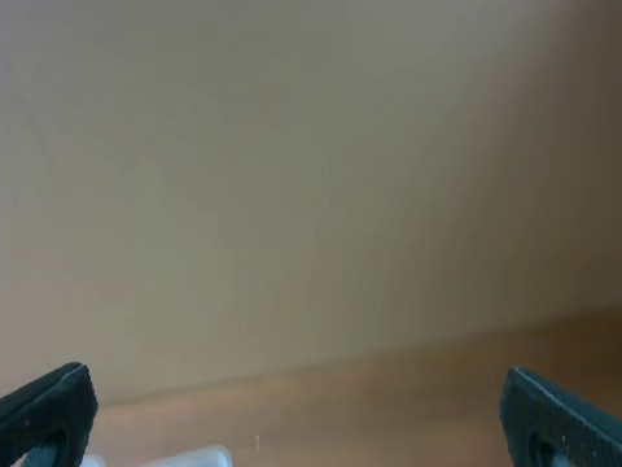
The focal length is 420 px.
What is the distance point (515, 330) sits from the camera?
2.243ft

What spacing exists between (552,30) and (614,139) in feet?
0.586

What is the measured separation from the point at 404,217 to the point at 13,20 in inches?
18.59

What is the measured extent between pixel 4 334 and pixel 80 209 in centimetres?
24.0

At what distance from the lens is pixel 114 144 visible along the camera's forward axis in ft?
1.488

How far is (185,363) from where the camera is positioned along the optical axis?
2.090 feet

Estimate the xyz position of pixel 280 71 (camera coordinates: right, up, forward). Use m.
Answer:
(-0.032, 0.169, 0.438)

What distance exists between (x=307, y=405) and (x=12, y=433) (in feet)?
1.937

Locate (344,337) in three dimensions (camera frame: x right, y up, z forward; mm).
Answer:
(50, -161, 650)

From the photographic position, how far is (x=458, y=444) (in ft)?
1.751

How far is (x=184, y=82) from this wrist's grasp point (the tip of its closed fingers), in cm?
40.6

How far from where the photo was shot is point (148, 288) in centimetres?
55.9

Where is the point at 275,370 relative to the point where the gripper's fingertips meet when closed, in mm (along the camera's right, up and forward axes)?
(-54, -183, 573)

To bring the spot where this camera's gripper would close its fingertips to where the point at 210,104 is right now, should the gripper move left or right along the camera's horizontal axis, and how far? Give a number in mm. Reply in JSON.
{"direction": "left", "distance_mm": 104}

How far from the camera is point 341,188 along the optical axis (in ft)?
1.709

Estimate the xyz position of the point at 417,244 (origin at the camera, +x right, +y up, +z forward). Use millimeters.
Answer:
(146, -15, 580)

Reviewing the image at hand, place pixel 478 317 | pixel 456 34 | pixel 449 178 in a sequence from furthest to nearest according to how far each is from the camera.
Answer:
pixel 478 317 > pixel 449 178 > pixel 456 34

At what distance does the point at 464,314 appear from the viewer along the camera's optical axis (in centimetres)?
66.0

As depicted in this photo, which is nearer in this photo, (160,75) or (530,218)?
(160,75)

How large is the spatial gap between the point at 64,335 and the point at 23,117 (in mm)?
312

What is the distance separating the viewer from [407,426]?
1.856 feet

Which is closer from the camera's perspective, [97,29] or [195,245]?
[97,29]

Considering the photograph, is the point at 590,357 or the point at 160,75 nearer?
the point at 160,75

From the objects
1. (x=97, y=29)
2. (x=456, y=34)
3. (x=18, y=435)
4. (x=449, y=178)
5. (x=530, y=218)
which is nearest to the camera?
(x=18, y=435)

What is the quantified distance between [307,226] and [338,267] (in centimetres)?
8.1

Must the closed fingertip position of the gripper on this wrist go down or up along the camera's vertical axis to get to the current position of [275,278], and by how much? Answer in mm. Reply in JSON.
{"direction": "down", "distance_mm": 27}

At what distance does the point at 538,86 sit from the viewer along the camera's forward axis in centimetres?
48.9
